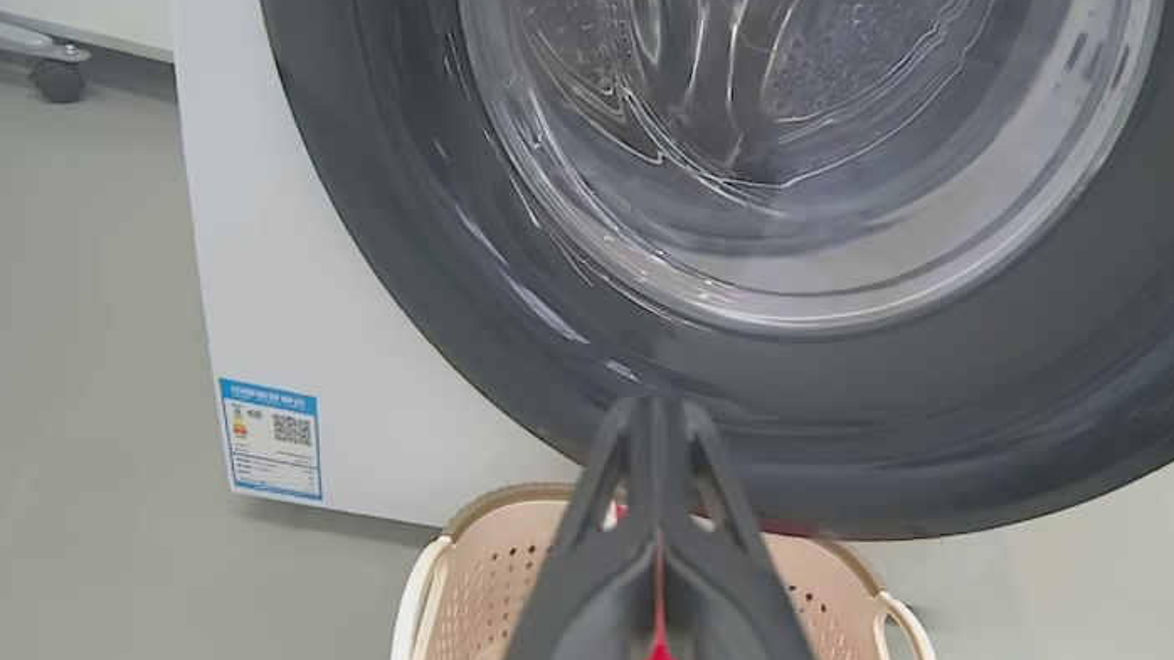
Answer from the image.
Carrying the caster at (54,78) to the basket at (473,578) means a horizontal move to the right in the frame.
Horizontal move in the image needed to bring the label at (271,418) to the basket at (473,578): right.
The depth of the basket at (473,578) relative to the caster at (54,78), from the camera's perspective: closer.
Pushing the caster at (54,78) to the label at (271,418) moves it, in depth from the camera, closer
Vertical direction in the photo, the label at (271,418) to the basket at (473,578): down.
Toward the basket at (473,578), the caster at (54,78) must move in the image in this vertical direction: down.
